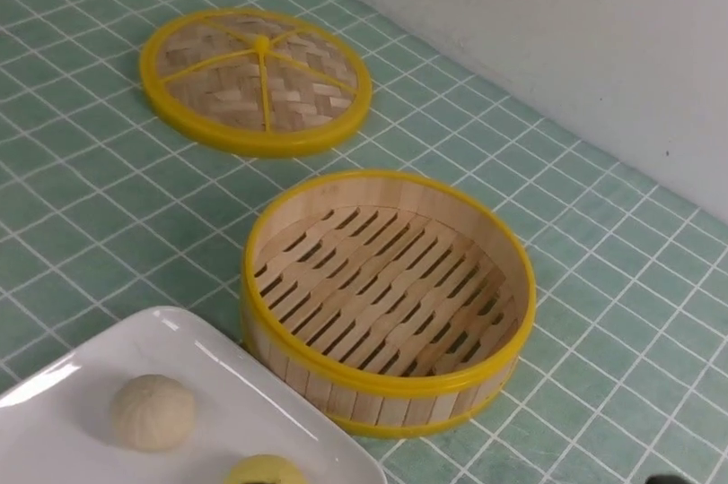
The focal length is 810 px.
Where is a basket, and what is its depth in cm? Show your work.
Location: (388, 272)
Opposite edges: (270, 204), (501, 386)
Size in pixels = √((501 − 270)² + (386 − 204)²) = 294 px
Physical size ≈ 22.7 cm
Distance = focal length × physical size / size in pixels = 810 × 22.7 / 294 = 62.5 cm
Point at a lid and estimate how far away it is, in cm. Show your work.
Location: (256, 82)
Opposite edges: (141, 60), (369, 106)
Size in pixels = √((369 − 141)² + (106 − 60)²) = 233 px
Physical size ≈ 22.1 cm
Distance = focal length × physical size / size in pixels = 810 × 22.1 / 233 = 76.8 cm
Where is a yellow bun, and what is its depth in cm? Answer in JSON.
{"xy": [264, 468], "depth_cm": 50.6}
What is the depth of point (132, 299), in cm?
62.5
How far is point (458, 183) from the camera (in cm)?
80.2
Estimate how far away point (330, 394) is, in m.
0.563
